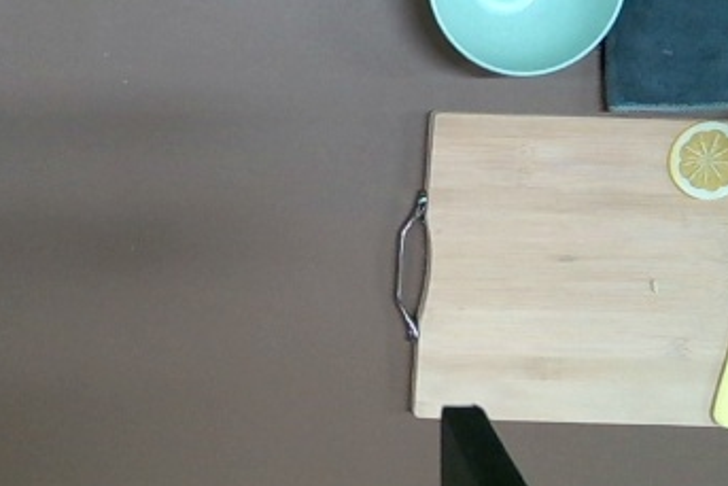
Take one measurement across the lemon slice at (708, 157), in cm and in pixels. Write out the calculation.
Actual span ≈ 5.7 cm
Edges: (708, 122), (708, 198)
Span in the image = 198 - 122 = 76 px
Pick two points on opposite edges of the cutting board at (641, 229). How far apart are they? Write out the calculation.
Actual span ≈ 23.5 cm
Edges: (634, 424), (645, 120)
Span in the image = sqrt((645 - 634)^2 + (424 - 120)^2) = 304 px
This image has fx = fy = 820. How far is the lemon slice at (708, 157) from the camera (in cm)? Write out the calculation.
Depth = focal length * actual span / span in the image = 820 * 5.7 / 76 = 61.5 cm
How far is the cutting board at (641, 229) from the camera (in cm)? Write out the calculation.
Depth = focal length * actual span / span in the image = 820 * 23.5 / 304 = 63.4 cm
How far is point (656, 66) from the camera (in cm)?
59.7
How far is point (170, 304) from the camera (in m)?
0.625
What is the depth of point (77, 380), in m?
0.634
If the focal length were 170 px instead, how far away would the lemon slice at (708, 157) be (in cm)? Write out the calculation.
Depth = focal length * actual span / span in the image = 170 * 5.7 / 76 = 12.8 cm
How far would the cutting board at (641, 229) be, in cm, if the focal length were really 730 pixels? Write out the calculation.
Depth = focal length * actual span / span in the image = 730 * 23.5 / 304 = 56.4 cm
